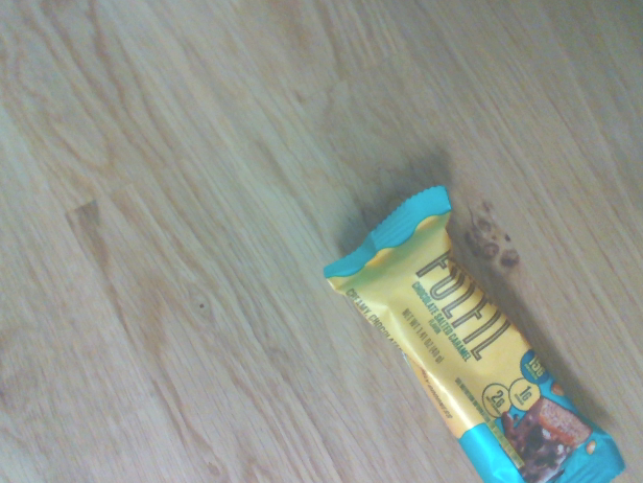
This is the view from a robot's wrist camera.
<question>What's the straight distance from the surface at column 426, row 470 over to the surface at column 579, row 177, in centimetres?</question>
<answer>13.4</answer>
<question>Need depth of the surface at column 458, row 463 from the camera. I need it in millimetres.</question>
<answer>248</answer>
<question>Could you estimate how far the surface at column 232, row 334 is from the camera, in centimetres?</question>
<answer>24.2</answer>
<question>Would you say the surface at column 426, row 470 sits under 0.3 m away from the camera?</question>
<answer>Yes.</answer>
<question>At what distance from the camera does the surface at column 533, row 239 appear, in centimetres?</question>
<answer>25.9</answer>
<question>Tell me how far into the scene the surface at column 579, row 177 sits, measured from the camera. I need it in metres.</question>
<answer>0.263</answer>
